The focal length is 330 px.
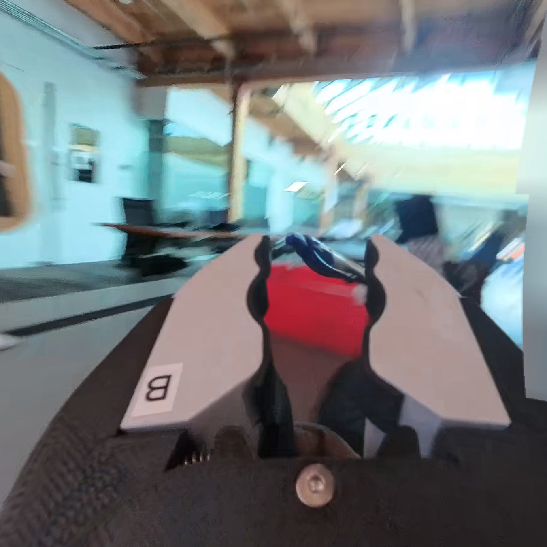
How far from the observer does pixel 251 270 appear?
0.105 metres

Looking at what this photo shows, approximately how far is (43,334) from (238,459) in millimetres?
577

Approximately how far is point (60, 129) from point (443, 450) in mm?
5852

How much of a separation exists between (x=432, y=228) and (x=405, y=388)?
0.280m

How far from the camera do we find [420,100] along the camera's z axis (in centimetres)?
449.6

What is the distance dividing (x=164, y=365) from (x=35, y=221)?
5.553 meters

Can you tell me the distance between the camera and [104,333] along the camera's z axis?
546mm

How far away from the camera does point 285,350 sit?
50.4 cm

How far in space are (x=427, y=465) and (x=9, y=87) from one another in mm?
684

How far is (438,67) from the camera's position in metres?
3.628

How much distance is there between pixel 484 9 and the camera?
3.116 meters

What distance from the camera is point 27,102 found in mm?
4428

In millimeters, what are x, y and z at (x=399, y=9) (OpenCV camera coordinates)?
(1447, -2989, 3399)

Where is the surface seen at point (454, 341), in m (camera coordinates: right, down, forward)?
(0.044, 0.016, 0.073)

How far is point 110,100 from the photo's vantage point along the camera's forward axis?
17.386 feet

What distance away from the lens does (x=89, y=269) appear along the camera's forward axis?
4.900m

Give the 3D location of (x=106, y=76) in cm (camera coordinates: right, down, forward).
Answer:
(-240.4, -295.0, 517.1)
